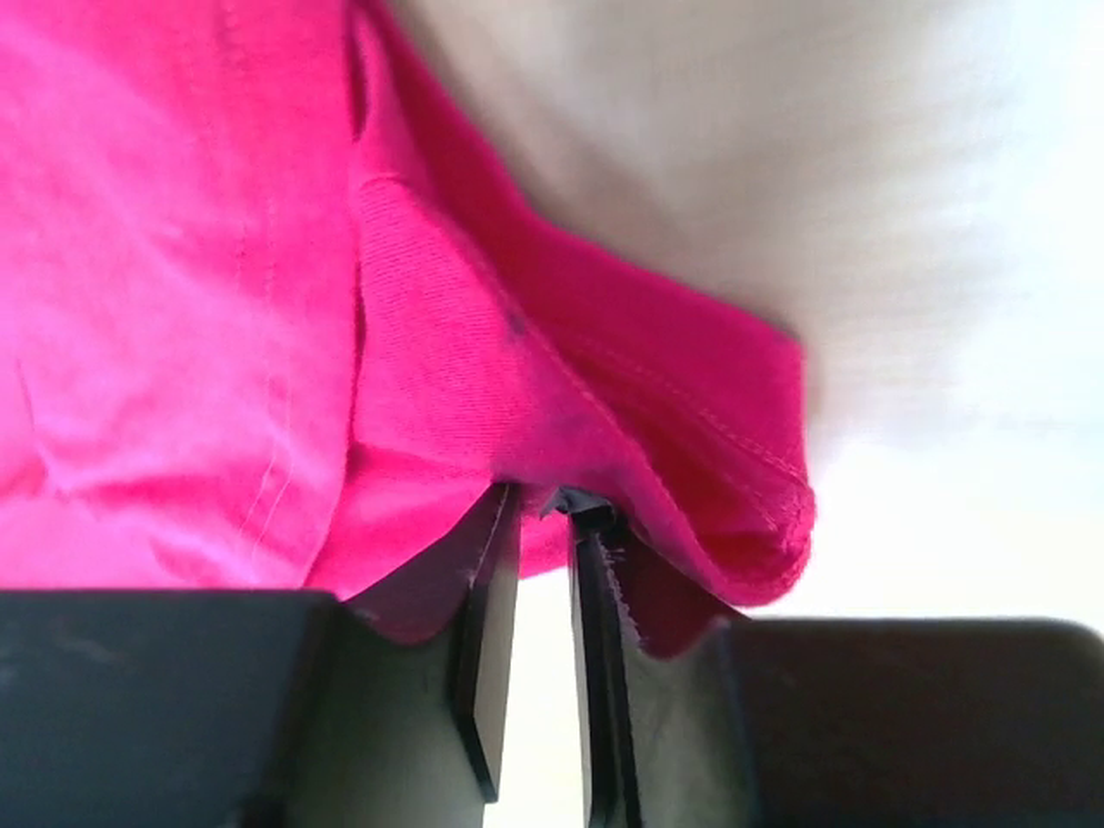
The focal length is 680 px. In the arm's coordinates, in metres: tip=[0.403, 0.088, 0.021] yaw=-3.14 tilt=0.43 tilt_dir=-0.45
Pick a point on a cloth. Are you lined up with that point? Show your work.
Cloth: at (297, 323)
Where the gripper would land: (542, 494)
Offset right in the picture ≈ -0.052 m
Offset up in the picture ≈ 0.035 m
Picture right, in the arm's axes = (cos(yaw), sin(yaw)) = (cos(-3.14), sin(-3.14)) = (-1.000, -0.002)
Picture up, in the arm's axes = (-sin(yaw), cos(yaw)) = (0.002, -1.000)
Move = offset right × picture right + offset up × picture up = -0.052 × (-1.000, -0.002) + 0.035 × (0.002, -1.000) = (0.052, -0.035) m
Goal = tip + move = (0.403, 0.088) + (0.052, -0.035) = (0.455, 0.053) m
Length of the move = √(0.052² + (-0.035)²) = 0.063 m
Lined up (within 0.02 m)? 0.063 ≥ 0.02, so no
